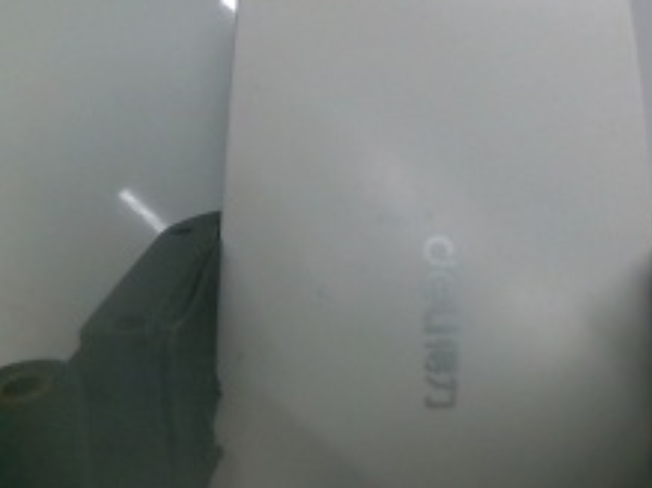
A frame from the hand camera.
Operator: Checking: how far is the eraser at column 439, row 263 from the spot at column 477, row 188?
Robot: 11 millimetres
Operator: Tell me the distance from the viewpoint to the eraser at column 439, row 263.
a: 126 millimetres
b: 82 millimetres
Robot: b
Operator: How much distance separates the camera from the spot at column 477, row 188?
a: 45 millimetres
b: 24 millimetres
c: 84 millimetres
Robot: c
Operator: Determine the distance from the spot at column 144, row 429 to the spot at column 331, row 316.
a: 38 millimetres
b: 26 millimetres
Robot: b
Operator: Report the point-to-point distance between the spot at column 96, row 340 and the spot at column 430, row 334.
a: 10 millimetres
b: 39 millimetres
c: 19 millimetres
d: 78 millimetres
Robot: b
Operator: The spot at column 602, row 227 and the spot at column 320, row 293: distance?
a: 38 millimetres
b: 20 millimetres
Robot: a
